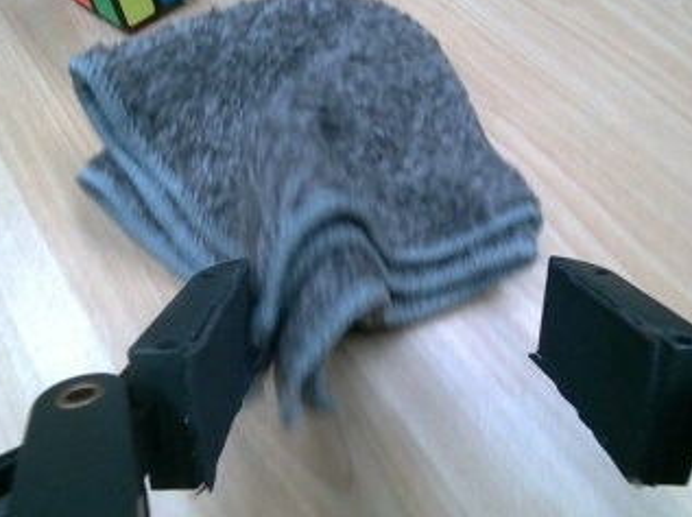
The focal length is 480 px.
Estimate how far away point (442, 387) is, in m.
0.148
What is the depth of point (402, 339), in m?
0.154
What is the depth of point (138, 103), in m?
0.156
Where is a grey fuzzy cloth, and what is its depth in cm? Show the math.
Pixel: (385, 173)
Edge pixels: (195, 21), (404, 322)
Apparent size = √((404 - 195)² + (322 - 21)²) = 366 px
True size ≈ 12.7 cm
Depth = focal length · true size / apparent size = 480 · 12.7 / 366 = 16.7 cm
